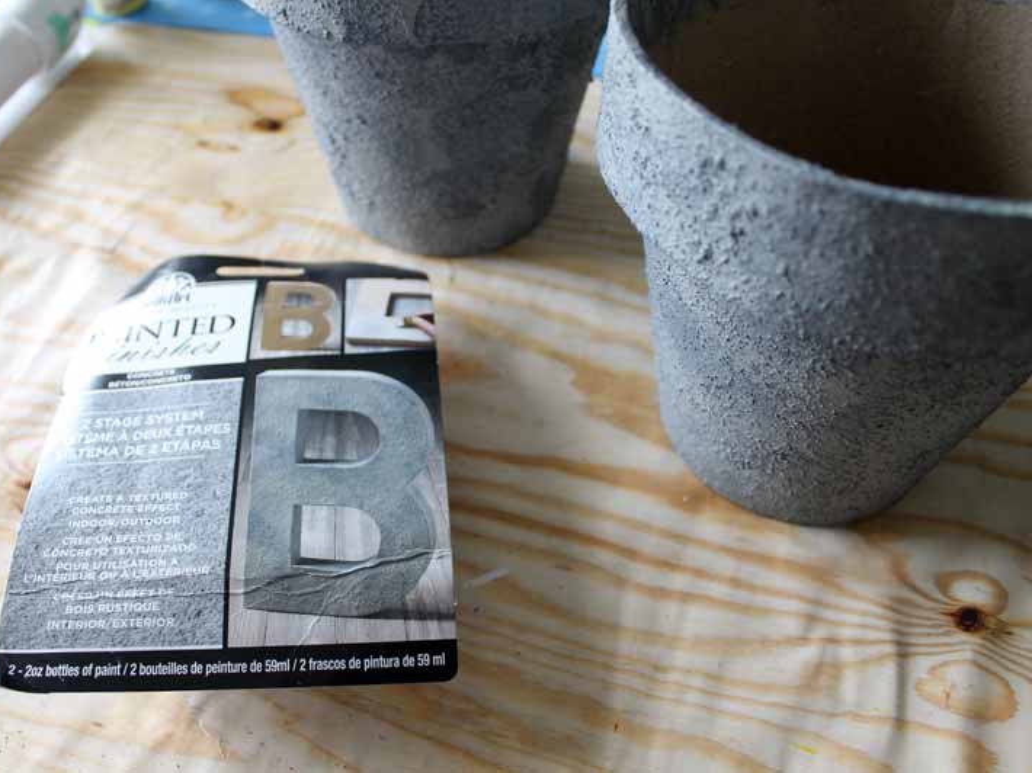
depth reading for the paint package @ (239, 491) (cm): 43.7
